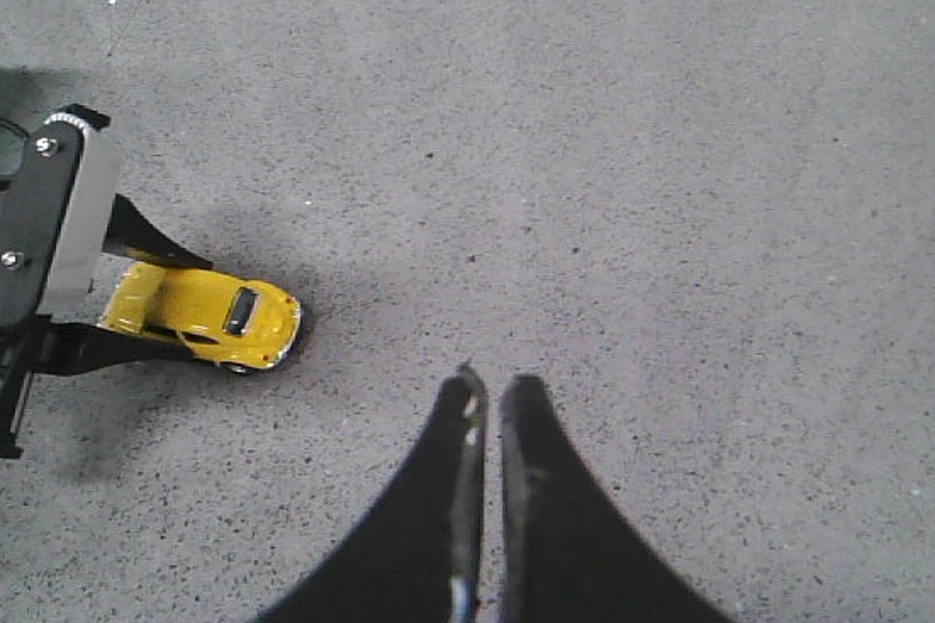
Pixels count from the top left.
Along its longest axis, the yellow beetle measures 9.9 cm.
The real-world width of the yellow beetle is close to 4.2 cm.
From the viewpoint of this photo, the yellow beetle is 42.4 cm away.
